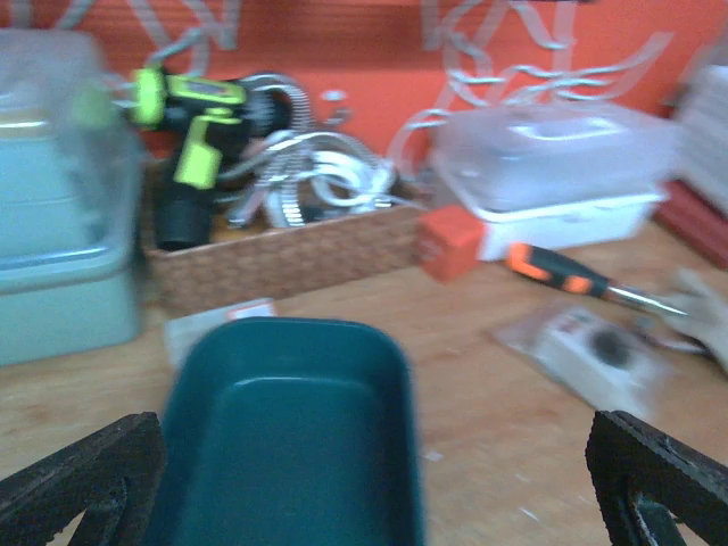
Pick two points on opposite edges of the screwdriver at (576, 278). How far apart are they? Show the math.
Physical span: about 17.9 cm
Edges: (508, 251), (663, 313)
Span in the image = sqrt((663 - 508)^2 + (313 - 251)^2) = 167 px
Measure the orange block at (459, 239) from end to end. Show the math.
Physical span: about 7.4 cm
Edges: (418, 253), (484, 231)
Span in the image = sqrt((484 - 418)^2 + (253 - 231)^2) = 70 px
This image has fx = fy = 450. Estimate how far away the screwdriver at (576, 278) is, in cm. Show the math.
Distance = focal length * physical span / span in the image = 450 * 17.9 / 167 = 48.2 cm
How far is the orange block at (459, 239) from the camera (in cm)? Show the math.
Distance = focal length * physical span / span in the image = 450 * 7.4 / 70 = 47.6 cm
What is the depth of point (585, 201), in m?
0.510
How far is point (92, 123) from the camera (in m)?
0.328
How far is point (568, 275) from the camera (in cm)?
48.3
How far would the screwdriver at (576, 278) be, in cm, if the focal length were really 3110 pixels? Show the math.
Distance = focal length * physical span / span in the image = 3110 * 17.9 / 167 = 333.3 cm
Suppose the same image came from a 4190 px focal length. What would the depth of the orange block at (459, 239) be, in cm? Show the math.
Distance = focal length * physical span / span in the image = 4190 * 7.4 / 70 = 442.9 cm
